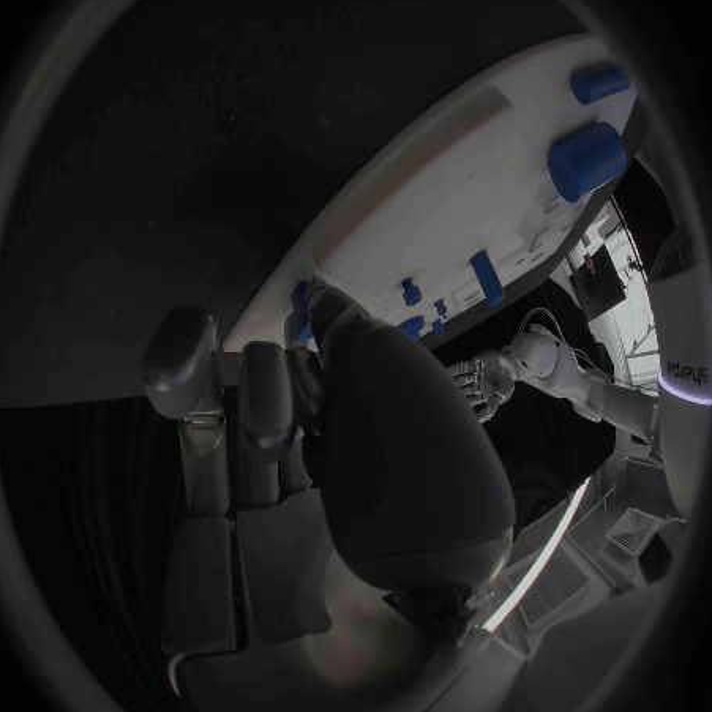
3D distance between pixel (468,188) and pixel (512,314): 1.376 m
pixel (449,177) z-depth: 0.078 m
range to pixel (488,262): 0.152 m
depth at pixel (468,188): 0.087 m
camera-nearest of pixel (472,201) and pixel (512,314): Pixel (472,201)
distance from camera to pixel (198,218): 0.068 m
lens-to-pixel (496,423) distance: 1.042 m
